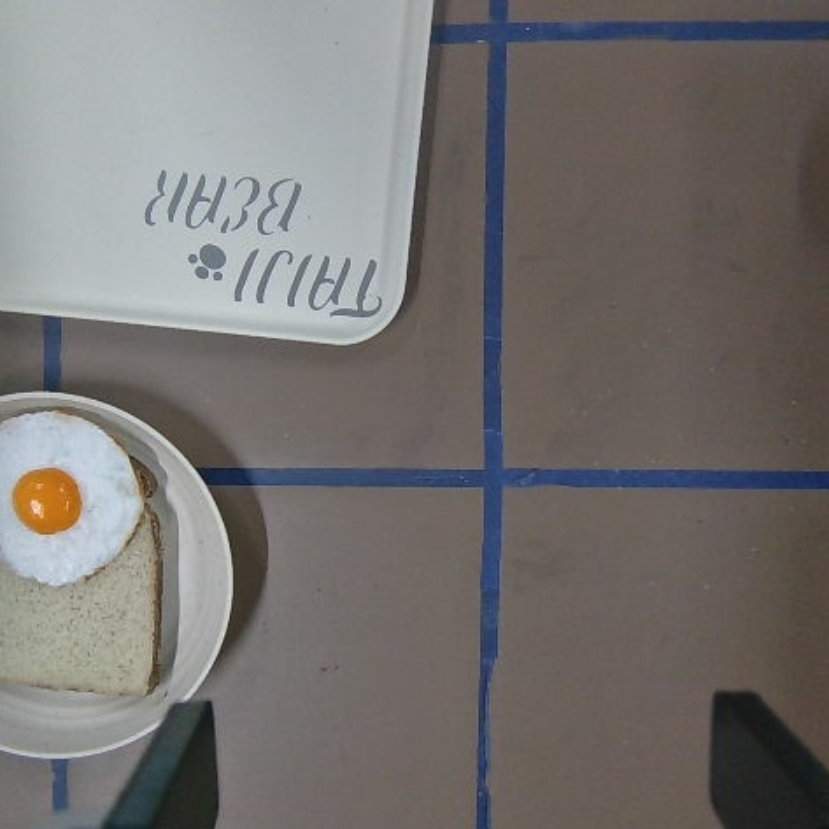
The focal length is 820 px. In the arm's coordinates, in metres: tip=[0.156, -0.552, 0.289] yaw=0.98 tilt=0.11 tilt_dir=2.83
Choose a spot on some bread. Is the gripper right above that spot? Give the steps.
Bread: at (85, 635)
Where the gripper would land: (439, 523)
Error right in the image ≈ -0.195 m
Error up in the image ≈ -0.057 m
Image right, in the arm's axes = (cos(yaw), sin(yaw)) = (cos(0.98), sin(0.98)) = (0.557, 0.830)
Image up, in the arm's axes = (-sin(yaw), cos(yaw)) = (-0.830, 0.557)
Move = error right * image right + error up * image up = -0.195 * (0.557, 0.830) + (-0.057) * (-0.830, 0.557) = (-0.061, -0.194) m
Target = tip + move = (0.156, -0.552) + (-0.061, -0.194) = (0.095, -0.746) m
Length of the move = sqrt((-0.061)^2 + (-0.194)^2) = 0.203 m
Lined up (within 0.02 m)? 0.203 >= 0.02, so no
